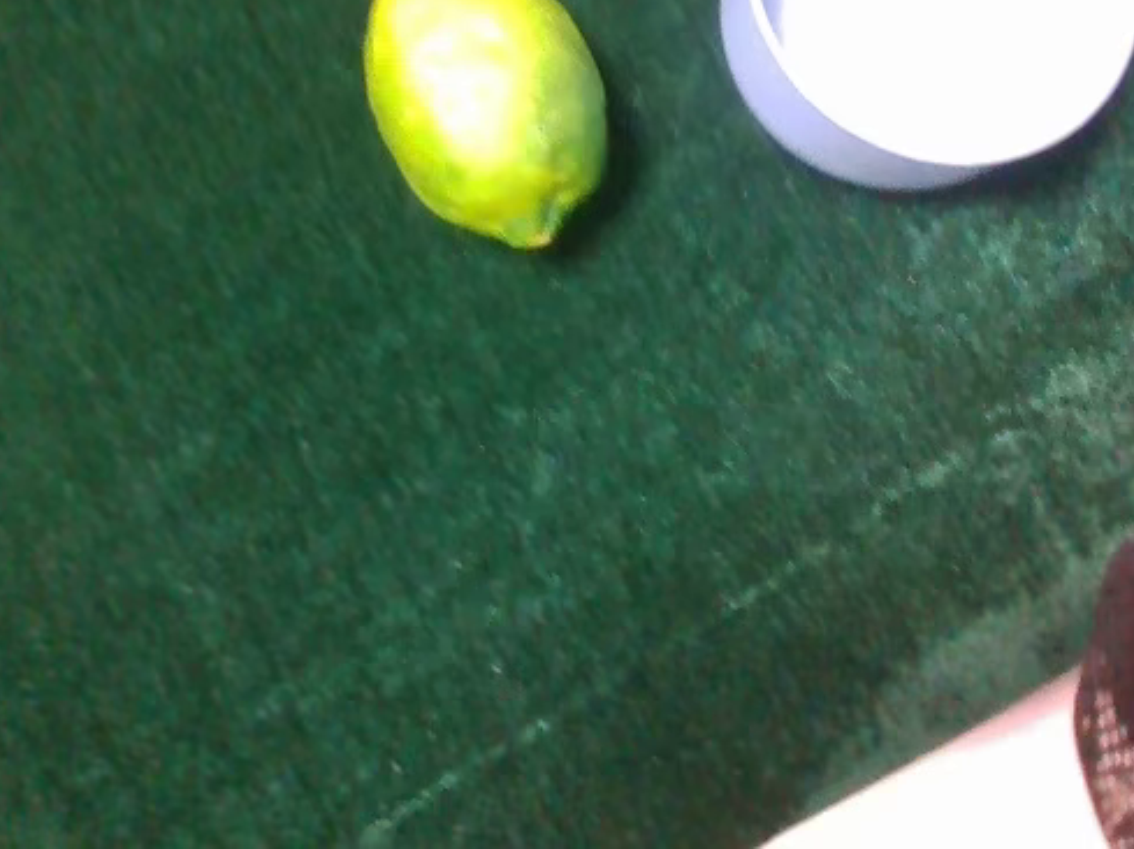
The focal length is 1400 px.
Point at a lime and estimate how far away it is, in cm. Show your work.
Position in the image: (481, 70)
Opposite edges: (389, 145), (586, 47)
Size in the image = sqrt((586 - 389)^2 + (145 - 47)^2) = 220 px
Actual size ≈ 5.9 cm
Depth = focal length * actual size / size in the image = 1400 * 5.9 / 220 = 37.5 cm
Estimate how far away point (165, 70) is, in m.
0.420
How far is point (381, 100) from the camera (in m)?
0.385
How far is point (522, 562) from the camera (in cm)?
40.4
